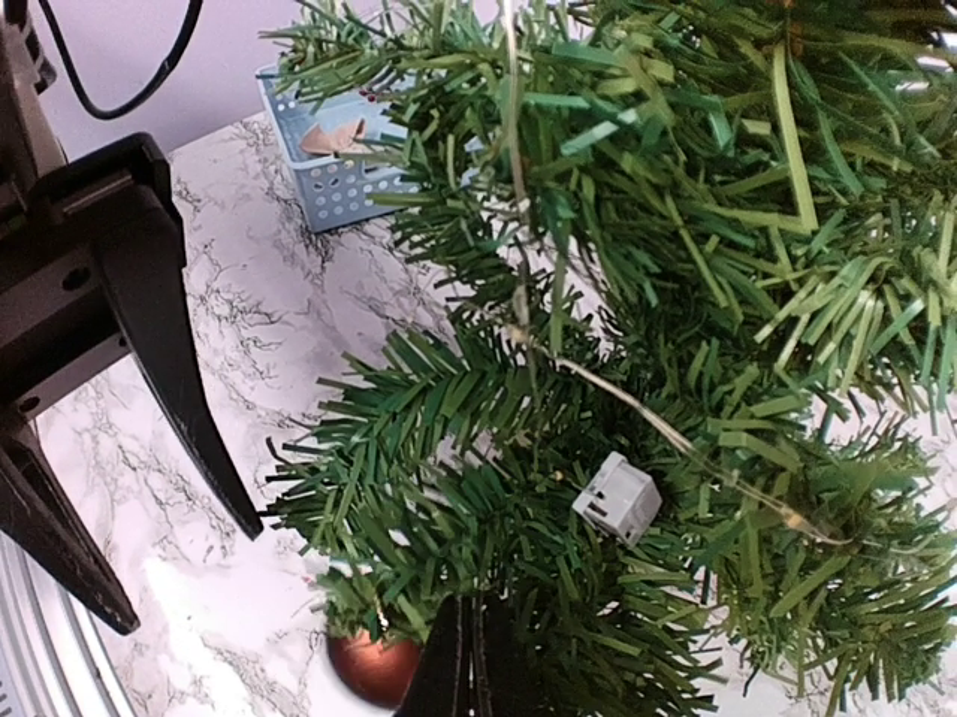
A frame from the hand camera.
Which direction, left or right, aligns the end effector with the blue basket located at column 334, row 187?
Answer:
left
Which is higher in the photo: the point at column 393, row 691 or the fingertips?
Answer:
the fingertips
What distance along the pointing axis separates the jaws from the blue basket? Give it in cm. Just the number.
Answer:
39.3
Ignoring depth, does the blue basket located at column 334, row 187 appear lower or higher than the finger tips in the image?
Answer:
higher
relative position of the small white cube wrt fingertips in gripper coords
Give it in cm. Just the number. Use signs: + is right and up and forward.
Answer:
[+3.7, +0.2, +3.1]
